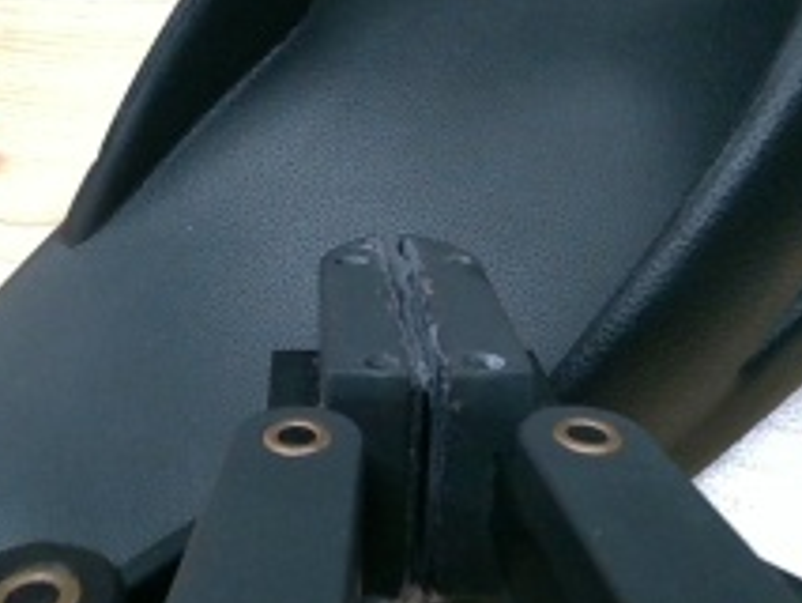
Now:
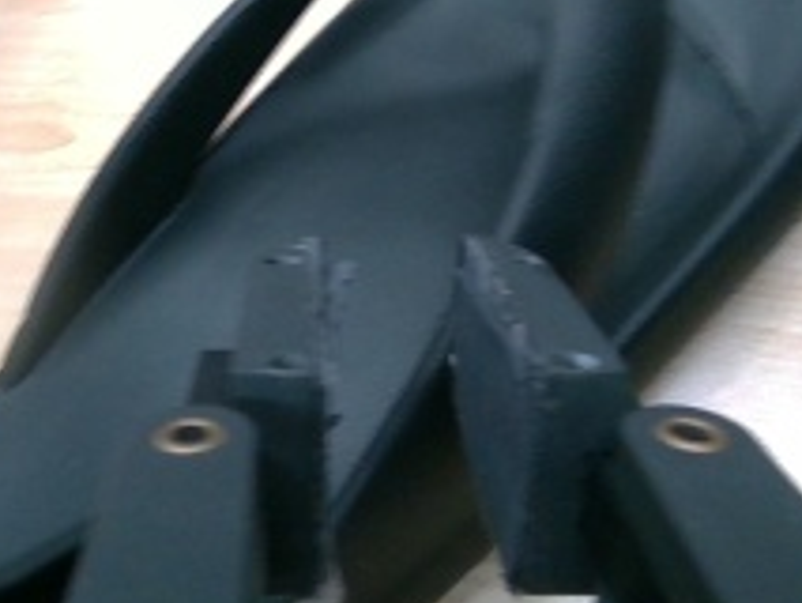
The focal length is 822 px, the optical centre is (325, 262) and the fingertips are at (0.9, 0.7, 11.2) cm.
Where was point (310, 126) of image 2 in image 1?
out of view
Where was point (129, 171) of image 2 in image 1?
out of view
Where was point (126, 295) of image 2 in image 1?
[223, 139]
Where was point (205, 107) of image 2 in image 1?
out of view
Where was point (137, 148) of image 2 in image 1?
out of view
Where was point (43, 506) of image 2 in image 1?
[115, 388]
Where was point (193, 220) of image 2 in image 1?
[311, 49]
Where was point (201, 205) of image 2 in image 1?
[321, 32]
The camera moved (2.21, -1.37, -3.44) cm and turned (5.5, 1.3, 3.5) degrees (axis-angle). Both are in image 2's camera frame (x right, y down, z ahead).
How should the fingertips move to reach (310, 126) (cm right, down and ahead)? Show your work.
Match in image 1: out of view, so can't triangulate
Estimated depth ≈ 19.9 cm
Right of the camera = (x − centre x) × depth ÷ focal length = (310 − 325) × 19.9 ÷ 822 = -0.4 cm
Down from the camera = (y − centre y) × depth ÷ focal length = (126 − 262) × 19.9 ÷ 822 = -3.3 cm
From the fingertips = (right, down, depth) − fingertips = (-0.4, -3.3, 19.9) − (0.9, 0.7, 11.2) = (-1.3, -4.0, 8.7) cm
Between the fingers? no
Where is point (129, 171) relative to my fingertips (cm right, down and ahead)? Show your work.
Match in image 1: out of view, so can't triangulate
Estimated depth ≈ 19.1 cm
Right of the camera = (x − centre x) × depth ÷ focal length = (129 − 325) × 19.1 ÷ 822 = -4.6 cm
Down from the camera = (y − centre y) × depth ÷ focal length = (171 − 262) × 19.1 ÷ 822 = -2.1 cm
From the fingertips = (right, down, depth) − fingertips = (-4.6, -2.1, 19.1) − (0.9, 0.7, 11.2) = (-5.5, -2.8, 7.9) cm
Between the fingers? no
